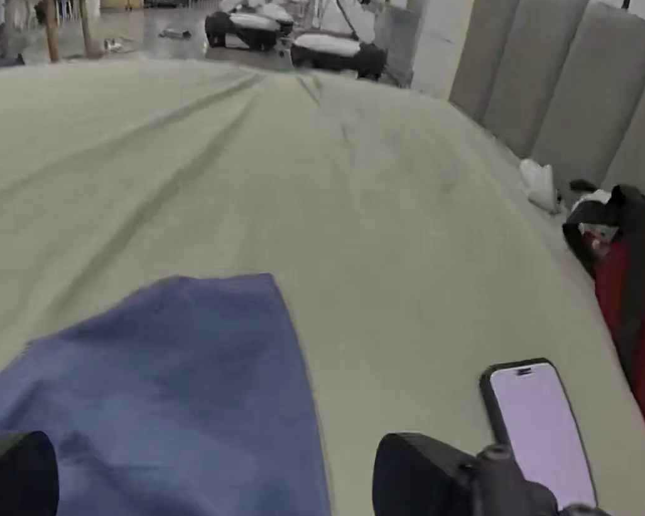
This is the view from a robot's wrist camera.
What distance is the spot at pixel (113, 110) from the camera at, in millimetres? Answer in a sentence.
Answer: In camera coordinates, the spot at pixel (113, 110) has a depth of 399 mm.
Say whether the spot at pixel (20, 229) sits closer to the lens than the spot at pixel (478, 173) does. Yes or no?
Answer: yes
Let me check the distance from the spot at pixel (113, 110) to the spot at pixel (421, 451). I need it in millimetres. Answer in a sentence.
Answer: The spot at pixel (113, 110) and the spot at pixel (421, 451) sit about 504 mm from each other.
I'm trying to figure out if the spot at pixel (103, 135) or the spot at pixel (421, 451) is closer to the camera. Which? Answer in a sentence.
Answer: Of the spot at pixel (103, 135) and the spot at pixel (421, 451), the camera is closer to the spot at pixel (421, 451).
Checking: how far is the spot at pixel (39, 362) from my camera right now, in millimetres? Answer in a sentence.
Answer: The estimated depth of the spot at pixel (39, 362) from the camera is 134 mm.
